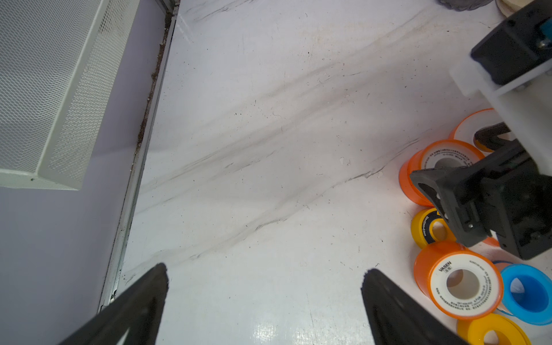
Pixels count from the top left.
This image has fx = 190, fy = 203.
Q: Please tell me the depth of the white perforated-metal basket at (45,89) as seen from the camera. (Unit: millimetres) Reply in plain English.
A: 158 millimetres.
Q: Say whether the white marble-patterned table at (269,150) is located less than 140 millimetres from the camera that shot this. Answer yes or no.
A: No.
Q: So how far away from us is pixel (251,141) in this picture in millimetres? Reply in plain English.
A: That's 331 millimetres.
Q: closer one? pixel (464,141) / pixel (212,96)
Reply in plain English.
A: It's pixel (464,141).
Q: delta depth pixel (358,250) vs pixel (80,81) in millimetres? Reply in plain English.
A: That's about 82 millimetres.
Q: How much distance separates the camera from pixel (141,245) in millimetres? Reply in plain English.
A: Maybe 316 millimetres.
